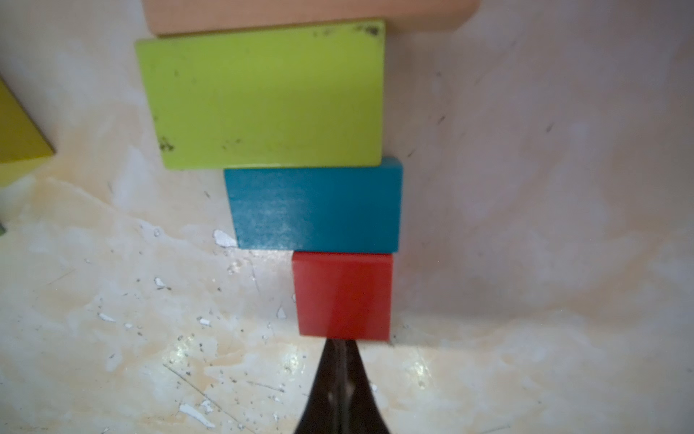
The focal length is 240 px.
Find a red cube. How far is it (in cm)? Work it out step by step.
Location: (343, 284)
Opposite edges: (295, 294), (390, 297)
Size in the image = sqrt((390 - 295)**2 + (297 - 294)**2) = 95 px
Actual size ~ 3.0 cm
Depth = focal length * actual size / size in the image = 240 * 3.0 / 95 = 7.6 cm
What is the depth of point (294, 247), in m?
0.074
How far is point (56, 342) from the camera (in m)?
0.124
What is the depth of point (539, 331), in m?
0.090
